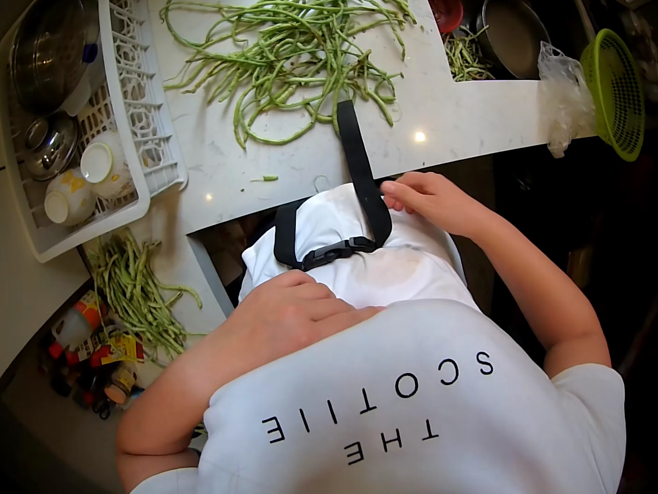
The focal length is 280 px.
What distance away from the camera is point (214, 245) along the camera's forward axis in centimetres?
93.3

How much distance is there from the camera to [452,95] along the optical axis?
41.7cm

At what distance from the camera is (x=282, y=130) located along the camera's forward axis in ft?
1.410

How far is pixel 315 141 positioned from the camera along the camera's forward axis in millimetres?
444

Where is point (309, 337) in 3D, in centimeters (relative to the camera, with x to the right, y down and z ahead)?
(-1.3, 6.3, 19.0)

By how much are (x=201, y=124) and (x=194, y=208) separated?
15.3 cm

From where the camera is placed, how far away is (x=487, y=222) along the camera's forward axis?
28.9 centimetres

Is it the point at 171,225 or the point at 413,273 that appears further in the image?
the point at 171,225

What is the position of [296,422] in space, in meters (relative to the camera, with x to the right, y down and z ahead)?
(-0.019, 0.106, 0.146)

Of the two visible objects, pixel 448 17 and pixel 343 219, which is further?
pixel 448 17

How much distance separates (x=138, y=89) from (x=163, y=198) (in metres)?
0.212

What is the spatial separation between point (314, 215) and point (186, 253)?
0.964 ft

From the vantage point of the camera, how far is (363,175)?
1.264ft

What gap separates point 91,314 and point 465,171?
4.830 ft

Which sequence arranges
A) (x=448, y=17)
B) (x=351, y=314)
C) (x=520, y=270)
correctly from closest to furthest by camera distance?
1. (x=351, y=314)
2. (x=520, y=270)
3. (x=448, y=17)

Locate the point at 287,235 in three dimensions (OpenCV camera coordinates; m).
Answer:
(-0.055, -0.015, 0.366)

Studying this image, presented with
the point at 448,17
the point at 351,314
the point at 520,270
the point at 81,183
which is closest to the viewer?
the point at 351,314

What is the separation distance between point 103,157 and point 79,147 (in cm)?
18.1

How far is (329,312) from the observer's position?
216 mm

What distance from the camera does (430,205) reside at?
0.301 metres

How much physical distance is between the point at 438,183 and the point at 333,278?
6.51 inches

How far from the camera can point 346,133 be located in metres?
0.420
